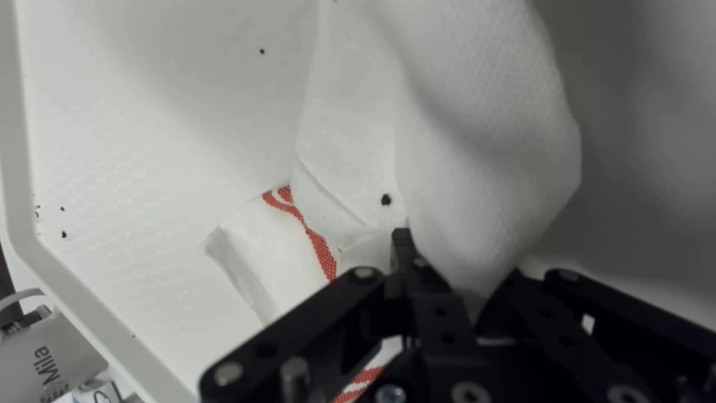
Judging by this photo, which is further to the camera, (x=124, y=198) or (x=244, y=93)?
(x=124, y=198)

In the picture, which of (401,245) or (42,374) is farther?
(42,374)

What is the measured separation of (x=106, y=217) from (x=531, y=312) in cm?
35.4

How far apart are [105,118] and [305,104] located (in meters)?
0.200

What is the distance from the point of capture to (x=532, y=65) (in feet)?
0.354

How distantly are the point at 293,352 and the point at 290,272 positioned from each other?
129mm

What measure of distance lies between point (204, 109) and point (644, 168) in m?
0.215

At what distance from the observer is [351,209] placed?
182 mm

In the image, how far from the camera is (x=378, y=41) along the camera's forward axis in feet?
0.514

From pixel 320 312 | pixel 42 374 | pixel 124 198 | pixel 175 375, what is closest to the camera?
pixel 320 312

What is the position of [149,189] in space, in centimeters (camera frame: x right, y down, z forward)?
(-15.2, -0.9, 29.7)

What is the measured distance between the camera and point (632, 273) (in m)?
0.144

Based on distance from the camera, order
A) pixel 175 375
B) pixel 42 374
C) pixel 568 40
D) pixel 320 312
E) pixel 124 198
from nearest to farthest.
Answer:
pixel 320 312
pixel 568 40
pixel 124 198
pixel 175 375
pixel 42 374

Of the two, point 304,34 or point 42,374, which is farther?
point 42,374

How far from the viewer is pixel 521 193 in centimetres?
11.5

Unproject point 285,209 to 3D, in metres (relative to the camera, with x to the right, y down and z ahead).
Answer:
(-0.038, 0.004, 0.214)

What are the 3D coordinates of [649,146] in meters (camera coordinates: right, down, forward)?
(0.092, -0.018, 0.130)

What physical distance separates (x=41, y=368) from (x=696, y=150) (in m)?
0.524

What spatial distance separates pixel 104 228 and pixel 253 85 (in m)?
0.230

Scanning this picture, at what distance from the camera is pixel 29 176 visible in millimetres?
397

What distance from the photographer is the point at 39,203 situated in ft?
1.341

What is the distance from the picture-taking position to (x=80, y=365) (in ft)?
1.377

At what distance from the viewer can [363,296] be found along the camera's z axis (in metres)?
0.110
